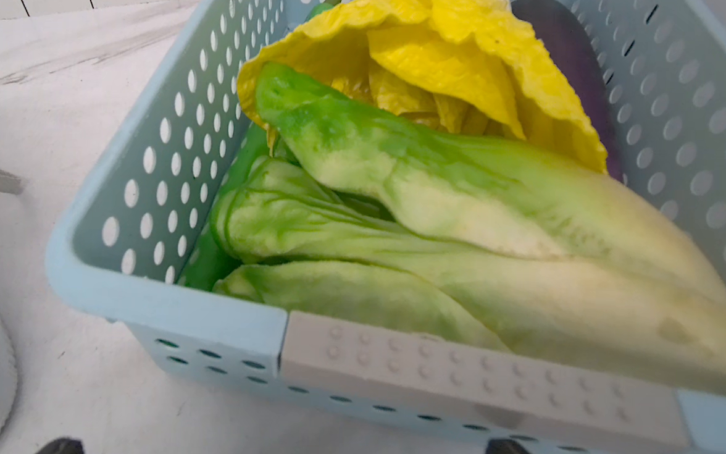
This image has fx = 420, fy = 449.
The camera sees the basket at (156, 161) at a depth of 14 centimeters.
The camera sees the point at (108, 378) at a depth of 15 centimeters.
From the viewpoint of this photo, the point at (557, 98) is 14 centimeters away.
